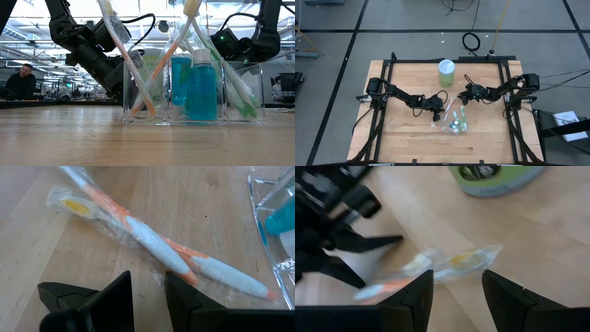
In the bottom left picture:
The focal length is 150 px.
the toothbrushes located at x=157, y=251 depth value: 10.4 centimetres.
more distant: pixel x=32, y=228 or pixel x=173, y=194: Pixel x=173, y=194.
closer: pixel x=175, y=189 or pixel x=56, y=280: Pixel x=56, y=280.
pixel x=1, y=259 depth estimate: 9.4 centimetres.
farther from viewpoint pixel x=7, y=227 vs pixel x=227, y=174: Pixel x=227, y=174.
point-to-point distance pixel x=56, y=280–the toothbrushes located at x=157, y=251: 6.7 centimetres.
